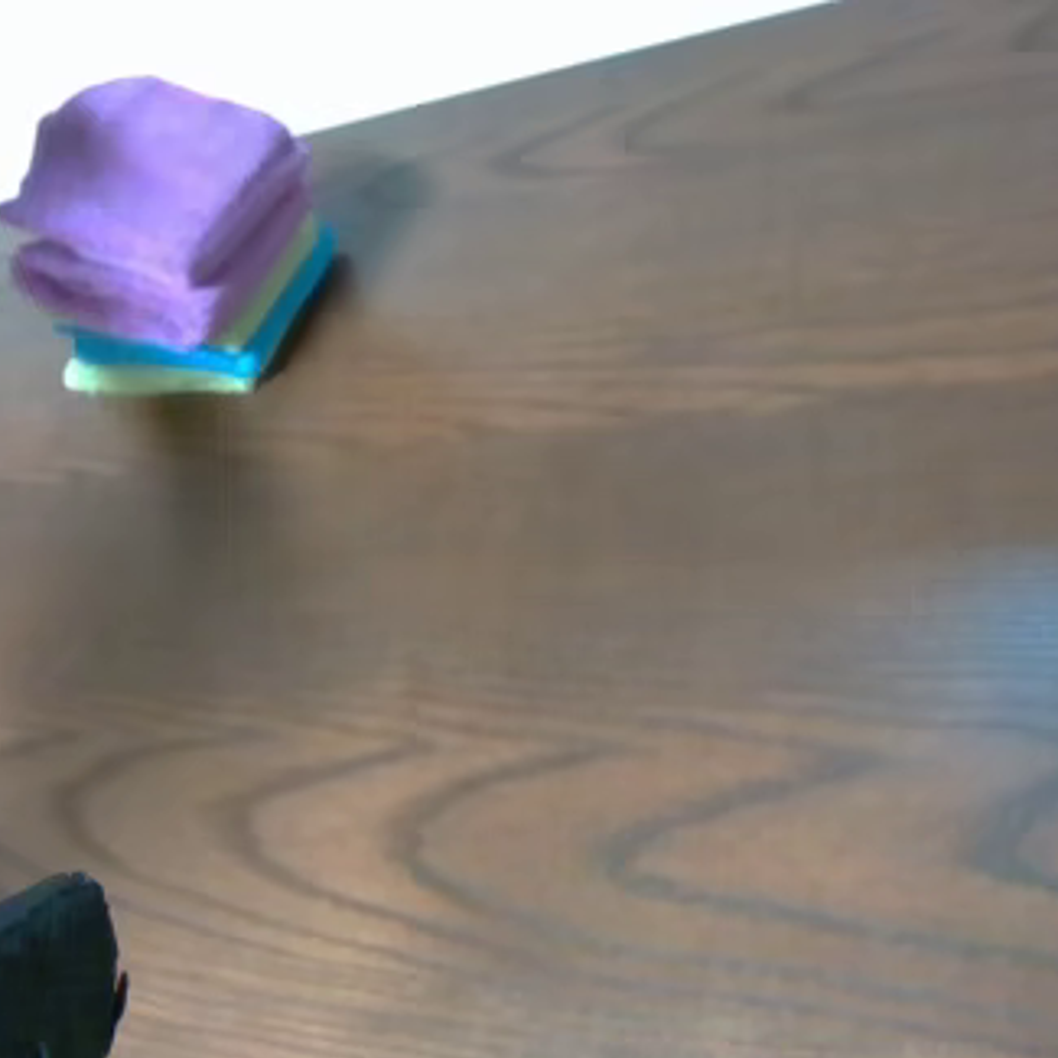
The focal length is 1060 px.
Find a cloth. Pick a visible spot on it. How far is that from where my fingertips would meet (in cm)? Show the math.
Where the fingertips would meet: at (613, 969), depth: about 9.5 cm
Cloth: at (157, 177), depth: about 60.6 cm
Ahead = object depth - fingertip depth = 60.6 - 9.5 = 51.1 cm
Right of the fingertips: about -26.4 cm
Down from the fingertips: about -26.8 cm
Distance = sqrt(ahead^2 + right^2 + down^2) = sqrt(51.1^2 + (-26.4)^2 + (-26.8)^2) = 63.5 cm
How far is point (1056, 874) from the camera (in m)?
0.35
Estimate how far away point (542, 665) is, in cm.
47.1
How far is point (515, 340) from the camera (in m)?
0.60
